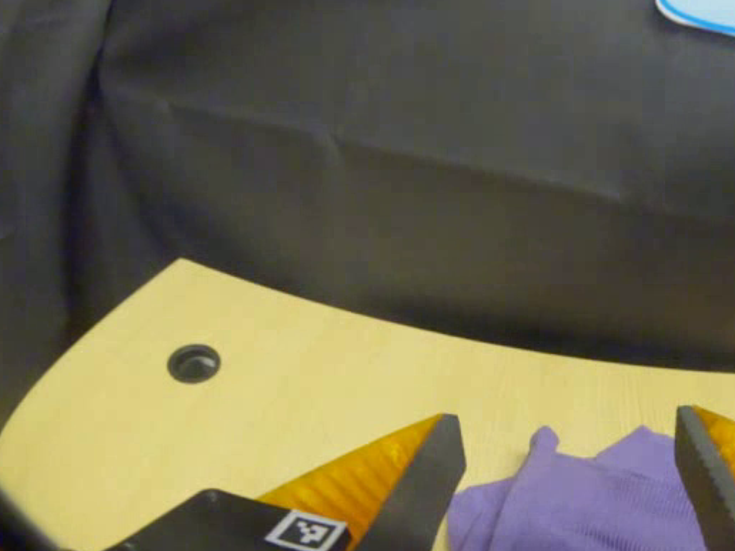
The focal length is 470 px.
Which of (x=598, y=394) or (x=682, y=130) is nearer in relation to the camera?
(x=682, y=130)

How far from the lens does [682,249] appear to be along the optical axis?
362 mm

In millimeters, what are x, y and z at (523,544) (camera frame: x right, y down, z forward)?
(83, 228, 271)

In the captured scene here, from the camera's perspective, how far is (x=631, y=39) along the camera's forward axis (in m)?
0.300

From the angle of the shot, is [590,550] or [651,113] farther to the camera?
[651,113]

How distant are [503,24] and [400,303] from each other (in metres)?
0.382

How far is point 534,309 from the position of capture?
48.3 cm

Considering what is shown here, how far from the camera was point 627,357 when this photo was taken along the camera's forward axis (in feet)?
1.497

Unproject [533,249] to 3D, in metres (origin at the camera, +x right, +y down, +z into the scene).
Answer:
(0.170, -0.030, 0.447)

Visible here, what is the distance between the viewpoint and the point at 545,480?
317 mm

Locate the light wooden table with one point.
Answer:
[132,411]

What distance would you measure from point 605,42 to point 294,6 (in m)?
0.378

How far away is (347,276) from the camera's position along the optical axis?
59.9cm

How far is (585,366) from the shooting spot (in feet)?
1.404

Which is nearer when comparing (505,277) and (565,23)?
(565,23)

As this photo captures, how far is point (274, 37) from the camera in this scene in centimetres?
50.7

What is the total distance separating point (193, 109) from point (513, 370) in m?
0.603

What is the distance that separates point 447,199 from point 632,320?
0.253m
